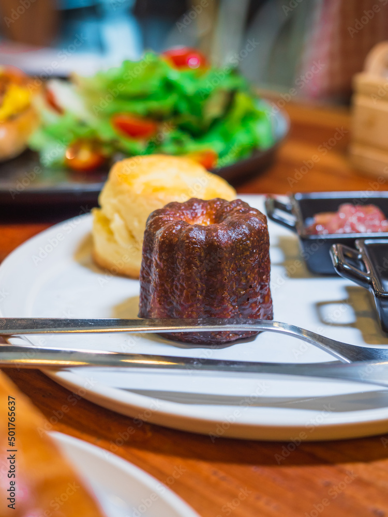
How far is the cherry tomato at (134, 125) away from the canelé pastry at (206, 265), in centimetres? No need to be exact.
I'd say 22 cm.
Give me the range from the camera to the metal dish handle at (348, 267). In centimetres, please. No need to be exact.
27 cm, roughly.
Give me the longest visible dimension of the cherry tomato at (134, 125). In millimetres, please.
I'd say 28 mm.
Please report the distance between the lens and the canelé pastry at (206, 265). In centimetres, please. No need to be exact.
26 cm, roughly.
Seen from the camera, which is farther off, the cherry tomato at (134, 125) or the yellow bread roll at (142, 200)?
The cherry tomato is deeper.
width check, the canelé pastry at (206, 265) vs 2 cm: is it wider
Yes
